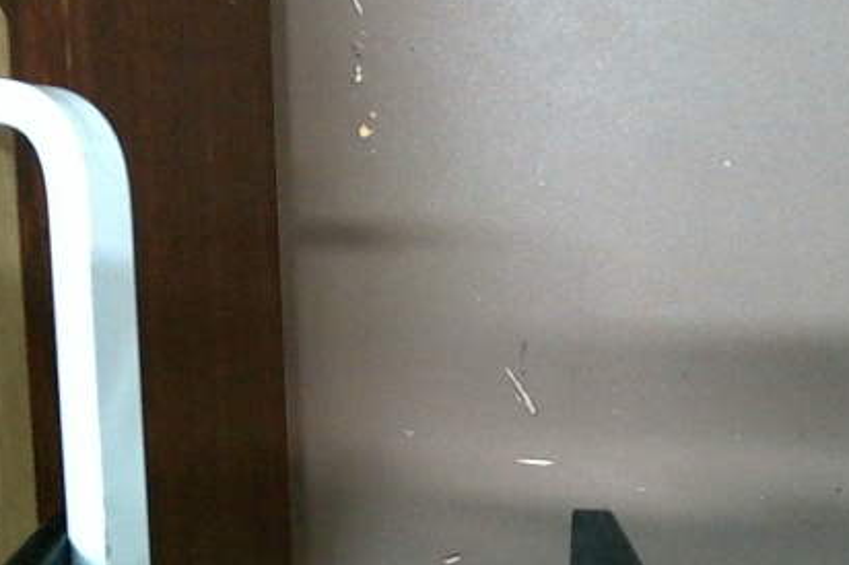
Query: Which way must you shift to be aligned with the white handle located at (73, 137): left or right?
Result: The white handle located at (73, 137)? left.
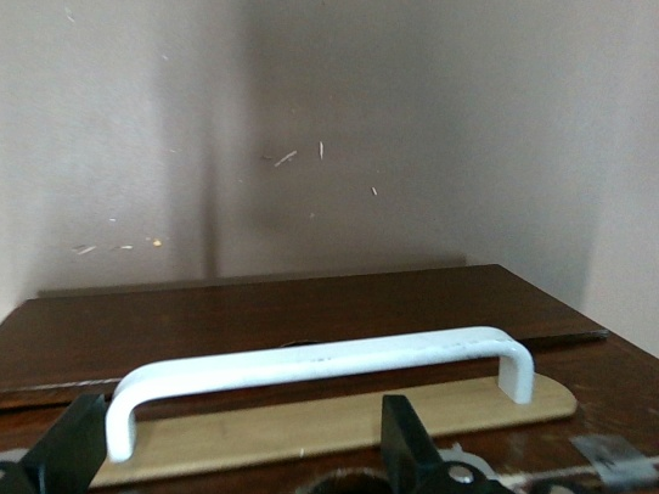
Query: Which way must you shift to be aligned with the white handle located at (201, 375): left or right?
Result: The white handle located at (201, 375)? left.
